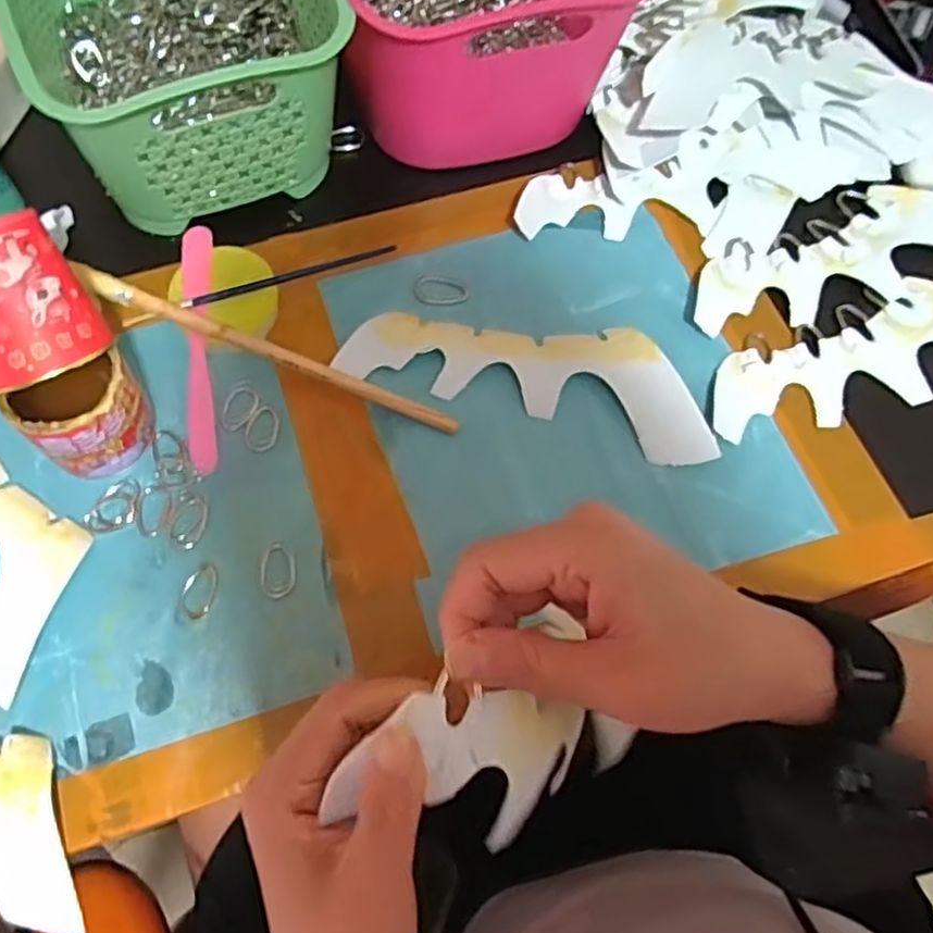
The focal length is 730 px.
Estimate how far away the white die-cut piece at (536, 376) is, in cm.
45.1
